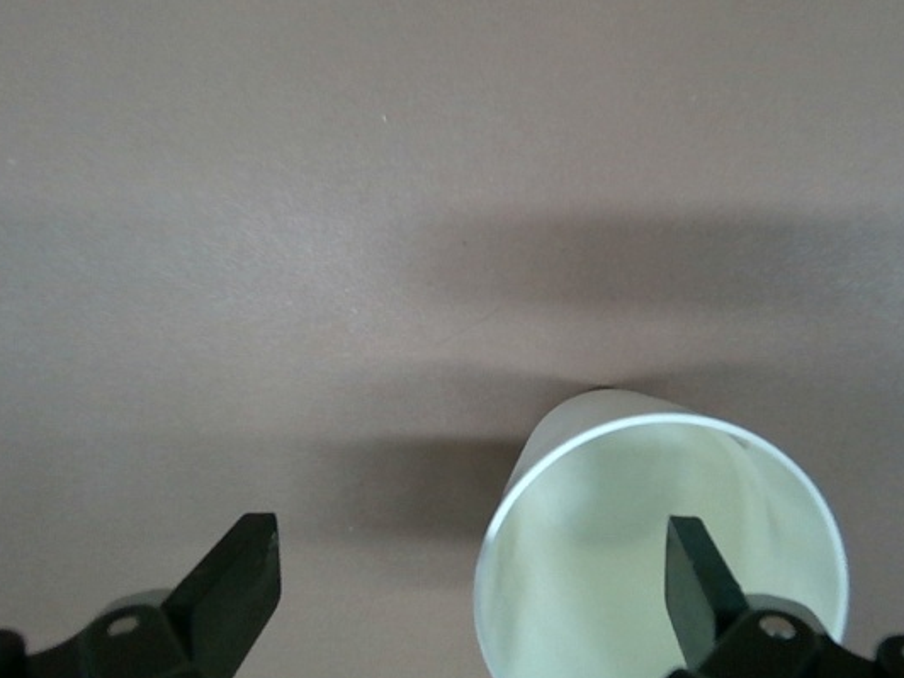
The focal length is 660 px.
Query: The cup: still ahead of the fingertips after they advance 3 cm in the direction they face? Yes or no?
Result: No.
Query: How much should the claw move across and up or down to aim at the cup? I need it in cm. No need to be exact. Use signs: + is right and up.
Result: (3, -3)
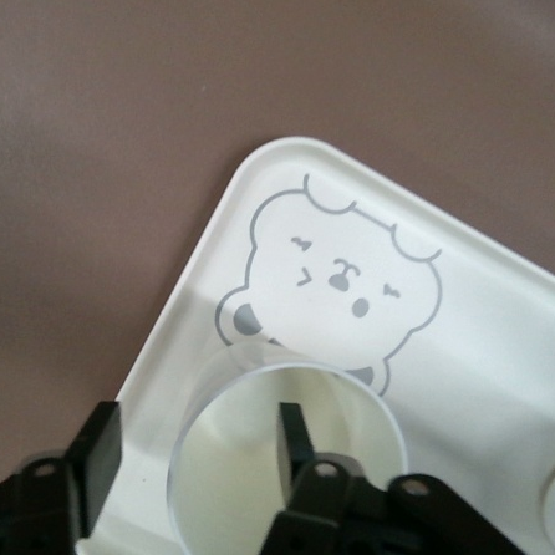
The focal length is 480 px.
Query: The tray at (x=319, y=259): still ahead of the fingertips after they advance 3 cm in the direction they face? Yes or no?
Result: Yes.
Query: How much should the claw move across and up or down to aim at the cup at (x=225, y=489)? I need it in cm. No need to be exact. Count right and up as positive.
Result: (1, -4)
